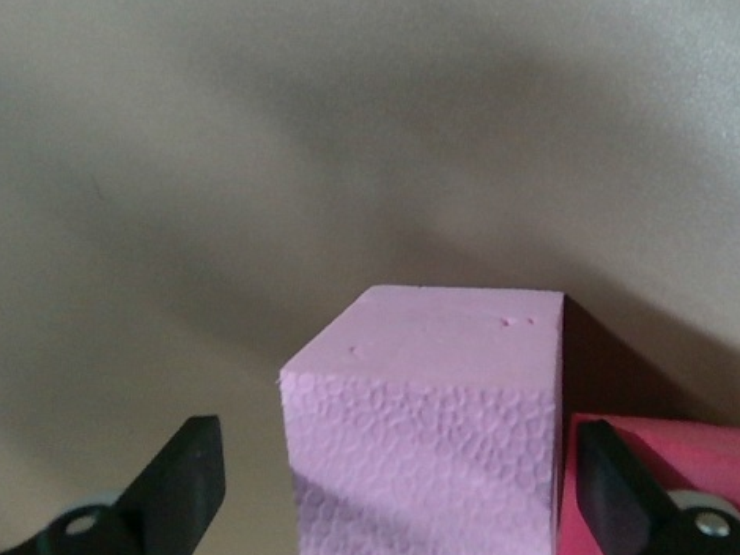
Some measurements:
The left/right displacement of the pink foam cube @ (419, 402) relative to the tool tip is 6 mm to the right.
